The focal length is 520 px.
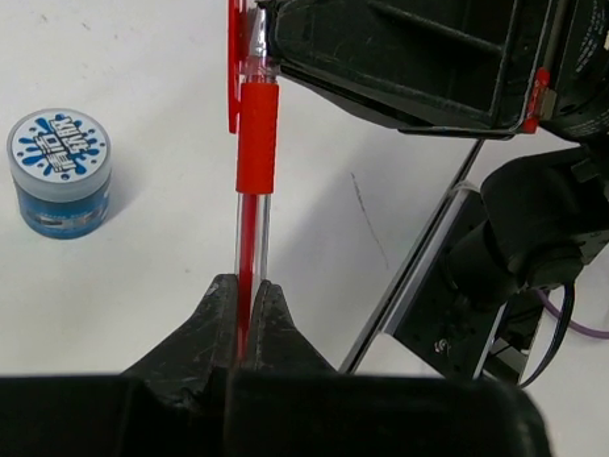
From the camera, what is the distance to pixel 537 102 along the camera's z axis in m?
0.166

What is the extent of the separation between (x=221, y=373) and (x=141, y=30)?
0.492m

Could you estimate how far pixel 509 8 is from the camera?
0.164 meters

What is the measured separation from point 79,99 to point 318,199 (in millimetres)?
225

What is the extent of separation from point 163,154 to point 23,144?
13.1cm

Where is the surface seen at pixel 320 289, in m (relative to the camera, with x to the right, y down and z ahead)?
(0.012, 0.049, 0.422)

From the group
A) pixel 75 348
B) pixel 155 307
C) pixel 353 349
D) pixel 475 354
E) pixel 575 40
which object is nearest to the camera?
pixel 575 40

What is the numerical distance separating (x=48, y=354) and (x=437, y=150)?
42.1 cm

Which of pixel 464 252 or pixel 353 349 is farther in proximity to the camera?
pixel 464 252

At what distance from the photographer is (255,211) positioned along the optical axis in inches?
5.45

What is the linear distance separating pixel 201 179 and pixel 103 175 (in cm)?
11.0

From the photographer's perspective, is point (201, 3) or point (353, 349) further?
point (201, 3)

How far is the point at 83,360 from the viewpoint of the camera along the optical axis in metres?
0.329

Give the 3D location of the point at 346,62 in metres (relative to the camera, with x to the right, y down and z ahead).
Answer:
(0.012, -0.046, 0.146)

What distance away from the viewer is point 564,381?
1.522ft

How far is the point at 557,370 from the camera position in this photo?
1.532 ft

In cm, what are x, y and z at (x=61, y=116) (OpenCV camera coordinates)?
(-16.3, -7.5, 33.6)

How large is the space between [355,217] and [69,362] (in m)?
0.266

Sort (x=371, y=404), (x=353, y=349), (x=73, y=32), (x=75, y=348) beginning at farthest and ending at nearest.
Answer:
(x=73, y=32)
(x=353, y=349)
(x=75, y=348)
(x=371, y=404)

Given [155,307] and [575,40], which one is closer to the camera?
[575,40]

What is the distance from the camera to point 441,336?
0.429 meters

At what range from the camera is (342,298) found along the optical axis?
0.425 m

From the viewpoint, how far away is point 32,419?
0.031 metres
